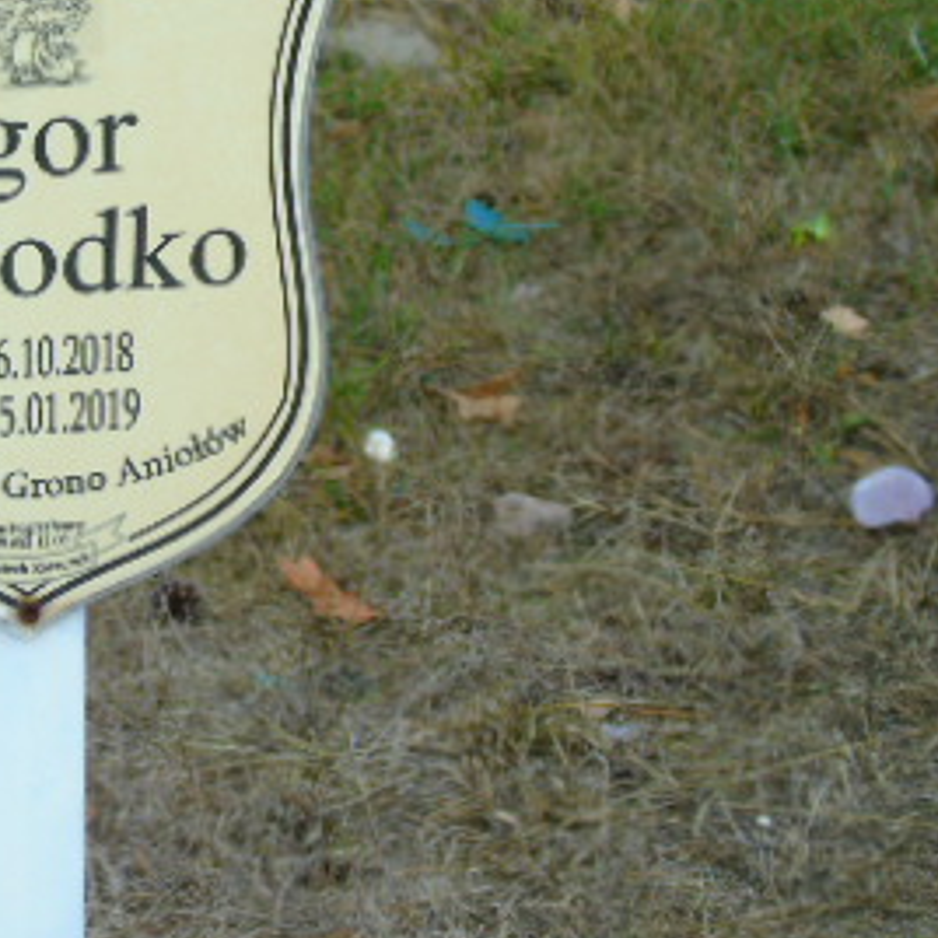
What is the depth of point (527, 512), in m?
4.166
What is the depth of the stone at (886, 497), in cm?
420.8
